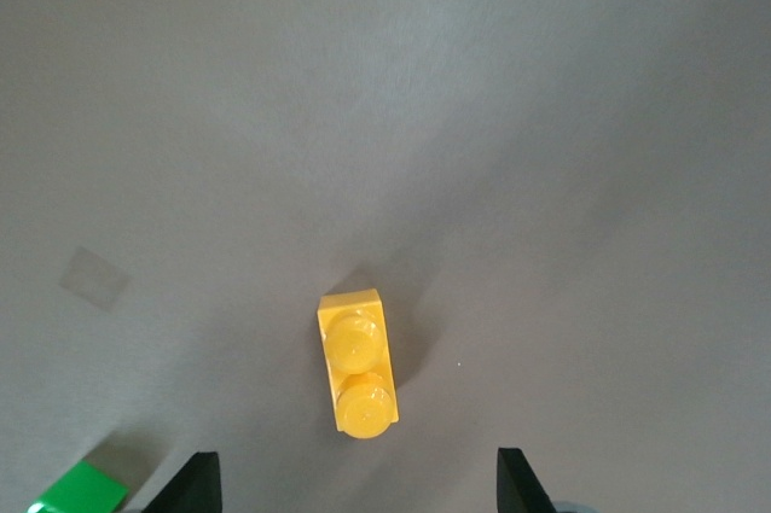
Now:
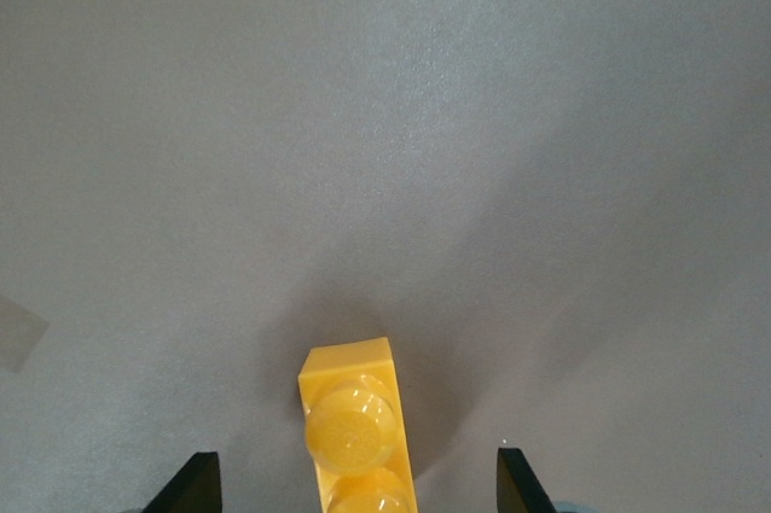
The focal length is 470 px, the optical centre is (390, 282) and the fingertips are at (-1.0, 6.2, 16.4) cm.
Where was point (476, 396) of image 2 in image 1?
[440, 331]
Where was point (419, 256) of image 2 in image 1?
[400, 230]
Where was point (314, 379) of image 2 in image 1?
[328, 313]
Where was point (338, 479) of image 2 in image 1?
[344, 379]
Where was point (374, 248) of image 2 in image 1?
[367, 224]
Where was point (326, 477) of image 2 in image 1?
[336, 376]
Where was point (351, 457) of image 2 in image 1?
[354, 360]
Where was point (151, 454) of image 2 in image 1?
[205, 371]
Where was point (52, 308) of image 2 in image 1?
[133, 265]
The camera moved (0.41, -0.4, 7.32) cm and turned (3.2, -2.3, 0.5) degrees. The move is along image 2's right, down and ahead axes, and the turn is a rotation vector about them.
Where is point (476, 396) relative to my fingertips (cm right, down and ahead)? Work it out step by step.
Match in image 1: (440, 331)
Lens distortion: small
With the camera's turn undone = (440, 331) rotated by (-3.2, 2.3, -0.5) degrees = (460, 358)
Disparity in y = 358 - 396 = -38 px
Pixels from centre = 358 - 282 = 76 px
Depth = (focal length * move down - pixels from centre * move ahead) / disparity = (470 * (-0.4) - 76 * 7.32) / (-38) = (-188 - 556.32) / (-38) = -744.32 / (-38) = 19.6 cm
Right of the camera = (x - centre x) * depth / focal length = (476 - 390) * 19.6 / 470 = 3.6 cm
Down from the camera = (y - centre y) * depth / focal length = (396 - 282) * 19.6 / 470 = 4.8 cm
Offset = (right, down, depth) - fingertips = (3.6, 4.8, 19.6) - (-1.0, 6.2, 16.4) = (4.6, -1.4, 3.2) cm
Between the fingers? no
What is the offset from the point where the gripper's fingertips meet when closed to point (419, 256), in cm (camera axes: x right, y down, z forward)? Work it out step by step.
Match in image 1: (400, 230)
Lens distortion: small
With the camera's turn undone = (400, 230) rotated by (-3.2, 2.3, -0.5) degrees = (418, 256)
Disparity in x = 418 - 419 = -1 px, too small to triangulate
Depth by eye ≈ 18.5 cm
Right of the camera = (x - centre x) * depth / focal length = (419 - 390) * 18.5 / 470 = 1.1 cm
Down from the camera = (y - centre y) * depth / focal length = (256 - 282) * 18.5 / 470 = -1.0 cm
Offset = (right, down, depth) - fingertips = (1.1, -1.0, 18.5) - (-1.0, 6.2, 16.4) = (2.1, -7.2, 2.1) cm
Between the fingers? no
